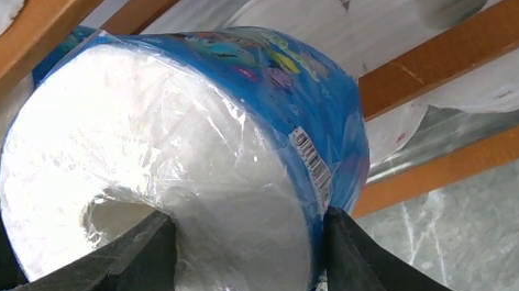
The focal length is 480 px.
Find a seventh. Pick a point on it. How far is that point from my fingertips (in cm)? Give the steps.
Where the fingertips would meet: at (251, 214), depth: about 14.9 cm
Seventh: at (157, 136), depth: about 12.8 cm
Ahead = object depth - fingertip depth = 12.8 - 14.9 = -2.1 cm
Right of the fingertips: about -2.5 cm
Down from the fingertips: about -2.4 cm
Total distance = sqrt(ahead^2 + right^2 + down^2) = sqrt((-2.1)^2 + (-2.5)^2 + (-2.4)^2) = 4.1 cm
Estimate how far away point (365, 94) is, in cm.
23.0
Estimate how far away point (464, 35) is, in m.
0.20
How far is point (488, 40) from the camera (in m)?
0.20
